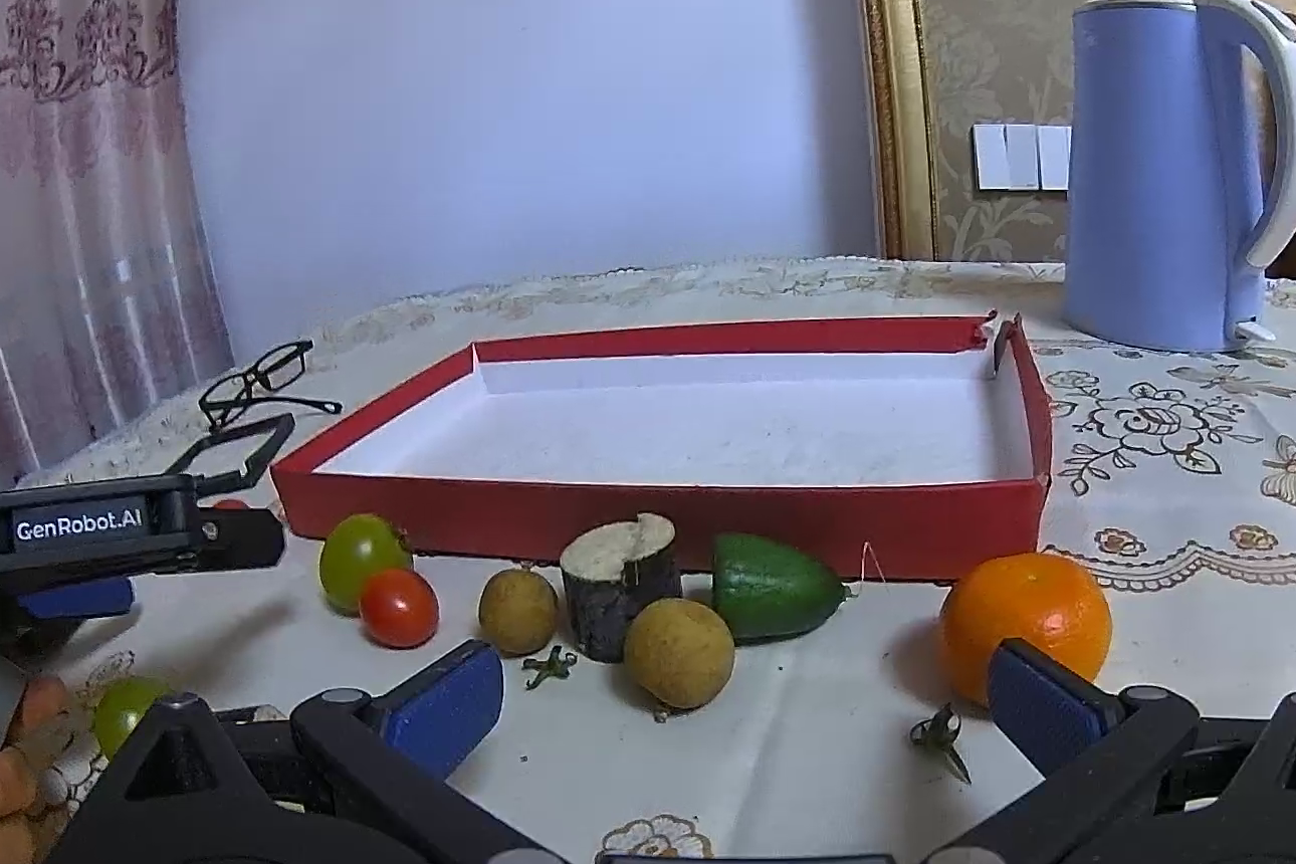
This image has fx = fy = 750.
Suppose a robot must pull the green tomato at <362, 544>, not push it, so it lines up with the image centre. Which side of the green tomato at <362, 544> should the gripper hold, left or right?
right

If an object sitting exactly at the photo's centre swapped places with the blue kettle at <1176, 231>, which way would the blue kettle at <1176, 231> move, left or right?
left

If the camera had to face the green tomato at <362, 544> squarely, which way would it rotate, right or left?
left

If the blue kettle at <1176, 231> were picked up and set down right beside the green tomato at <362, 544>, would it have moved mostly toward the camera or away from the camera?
toward the camera

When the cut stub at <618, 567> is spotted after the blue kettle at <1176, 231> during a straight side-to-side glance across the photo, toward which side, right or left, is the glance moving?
left

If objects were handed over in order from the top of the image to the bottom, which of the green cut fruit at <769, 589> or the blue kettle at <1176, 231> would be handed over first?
the blue kettle

